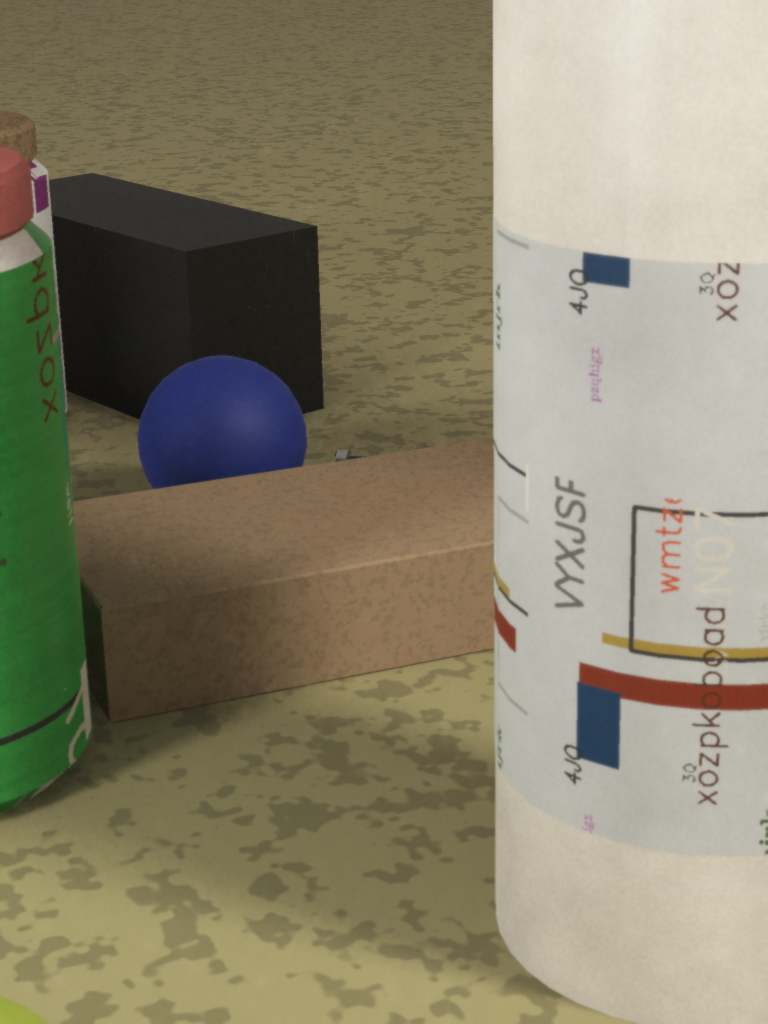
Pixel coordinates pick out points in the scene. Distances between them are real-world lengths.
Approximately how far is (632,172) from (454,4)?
1984 mm

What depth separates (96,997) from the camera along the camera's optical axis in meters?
0.400

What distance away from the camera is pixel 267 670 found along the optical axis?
1.738 feet

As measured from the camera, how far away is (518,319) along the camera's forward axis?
36.0 cm

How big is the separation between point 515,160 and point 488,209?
799 millimetres

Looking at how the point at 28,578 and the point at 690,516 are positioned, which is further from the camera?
the point at 28,578

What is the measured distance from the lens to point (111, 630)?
50.8cm

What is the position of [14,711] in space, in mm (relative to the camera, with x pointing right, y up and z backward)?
(-88, -47, -461)

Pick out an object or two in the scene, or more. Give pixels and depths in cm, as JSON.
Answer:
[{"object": "ball", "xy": [219, 424], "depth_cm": 62.4}]

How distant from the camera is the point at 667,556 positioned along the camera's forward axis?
0.351m

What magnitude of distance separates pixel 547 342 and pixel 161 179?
937 mm

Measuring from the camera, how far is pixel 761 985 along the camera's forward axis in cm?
38.0

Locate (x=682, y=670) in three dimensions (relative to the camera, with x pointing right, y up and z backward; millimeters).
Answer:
(55, -29, -358)

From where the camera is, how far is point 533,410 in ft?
1.185

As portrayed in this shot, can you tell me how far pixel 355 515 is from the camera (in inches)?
22.31

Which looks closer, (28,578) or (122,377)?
(28,578)

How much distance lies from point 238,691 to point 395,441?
22.7cm

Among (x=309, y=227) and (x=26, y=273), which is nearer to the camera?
(x=26, y=273)
